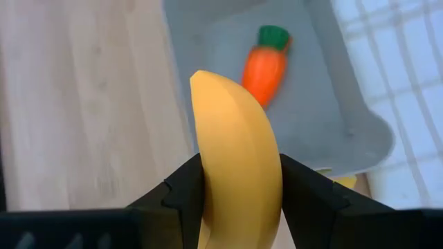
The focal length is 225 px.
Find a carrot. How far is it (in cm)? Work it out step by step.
Pixel: (265, 66)
Opposite edges: (247, 57), (285, 72)
Size in pixels = sqrt((285 - 247)^2 + (72 - 57)^2) = 41 px
Actual size: about 3.8 cm
Depth = focal length * actual size / size in pixels = 225 * 3.8 / 41 = 20.9 cm
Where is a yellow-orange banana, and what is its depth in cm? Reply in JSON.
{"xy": [235, 153], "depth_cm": 7.8}
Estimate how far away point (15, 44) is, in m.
0.34
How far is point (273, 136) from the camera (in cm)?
8.4
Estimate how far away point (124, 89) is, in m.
0.28
